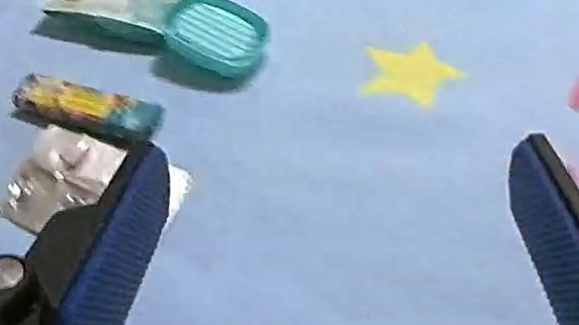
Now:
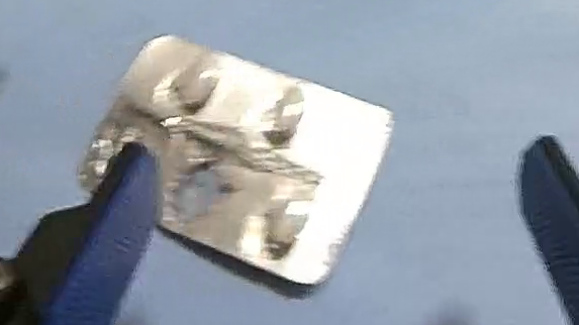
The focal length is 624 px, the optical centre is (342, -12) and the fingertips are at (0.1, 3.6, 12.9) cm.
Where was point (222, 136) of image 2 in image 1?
[89, 184]
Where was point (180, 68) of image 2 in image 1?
[64, 143]
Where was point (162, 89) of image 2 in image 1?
[53, 155]
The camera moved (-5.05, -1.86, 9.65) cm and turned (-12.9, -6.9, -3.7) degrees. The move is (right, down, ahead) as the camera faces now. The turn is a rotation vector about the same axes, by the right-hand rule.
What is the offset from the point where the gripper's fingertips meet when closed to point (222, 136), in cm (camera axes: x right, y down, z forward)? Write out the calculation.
Match in image 1: (89, 184)
Lens distortion: too large to triangulate
Estimated depth: about 17.0 cm
Right of the camera: about -3.4 cm
Down from the camera: about 4.2 cm
Offset = (right, down, depth) - fingertips = (-3.4, 4.2, 17.0) - (0.1, 3.6, 12.9) = (-3.5, 0.6, 4.1) cm
Is that point where the fingertips would close? no
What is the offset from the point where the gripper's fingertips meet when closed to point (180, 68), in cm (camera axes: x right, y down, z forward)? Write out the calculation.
Match in image 1: (64, 143)
Lens distortion: too large to triangulate
Estimated depth: about 18.5 cm
Right of the camera: about -5.0 cm
Down from the camera: about 2.4 cm
Offset = (right, down, depth) - fingertips = (-5.0, 2.4, 18.5) - (0.1, 3.6, 12.9) = (-5.1, -1.2, 5.6) cm
Is that point where the fingertips would close? no
